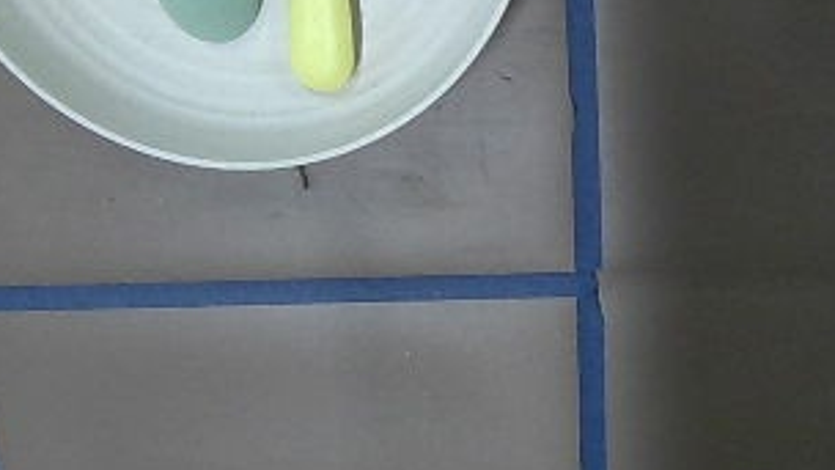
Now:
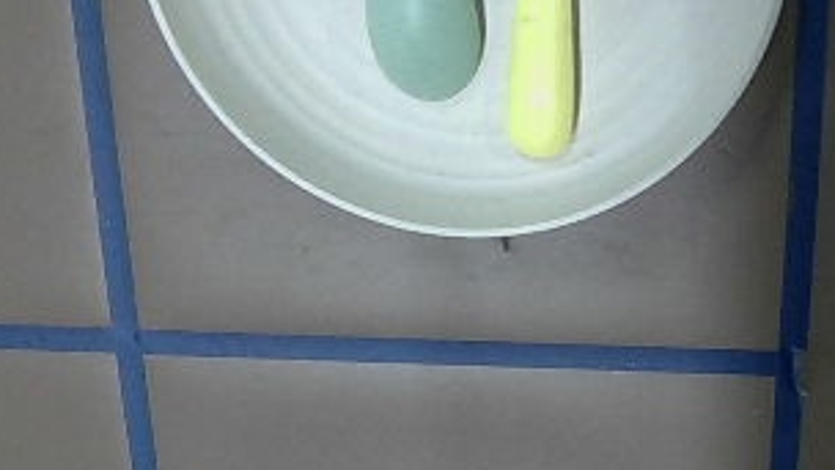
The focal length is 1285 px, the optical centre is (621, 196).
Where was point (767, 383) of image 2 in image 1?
[568, 304]
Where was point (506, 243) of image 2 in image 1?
[304, 178]
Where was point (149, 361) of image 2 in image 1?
out of view
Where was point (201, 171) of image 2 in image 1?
[6, 125]
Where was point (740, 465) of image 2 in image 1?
[551, 388]
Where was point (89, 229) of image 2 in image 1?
out of view
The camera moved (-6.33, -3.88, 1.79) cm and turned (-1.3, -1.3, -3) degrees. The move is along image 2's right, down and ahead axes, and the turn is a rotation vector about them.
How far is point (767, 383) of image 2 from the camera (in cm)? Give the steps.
Match in image 1: (568, 304)
Lens distortion: small
With the camera's turn undone = (568, 304) rotated by (1.3, 1.3, 3) degrees = (592, 272)
Shift in x = 592 − 767 = -175 px
Pixels from centre = 592 − 621 = -29 px
Depth = (focal length × move right − pixels from centre × move ahead) / shift = (1285 × (-6.33) − (-29) × 1.79) / (-175) = (-8134.05 − (-51.91)) / (-175) = -8082.14 / (-175) = 46.2 cm
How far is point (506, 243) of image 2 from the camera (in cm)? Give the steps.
Match in image 1: (304, 178)
Lens distortion: small
With the camera's turn undone = (304, 178) rotated by (1.3, 1.3, 3) degrees = (337, 133)
Shift in x = 337 − 506 = -169 px
Pixels from centre = 337 − 621 = -284 px
Depth = (focal length × move right − pixels from centre × move ahead) / shift = (1285 × (-6.33) − (-284) × 1.79) / (-169) = (-8134.05 − (-508.36)) / (-169) = -7625.69 / (-169) = 45.1 cm
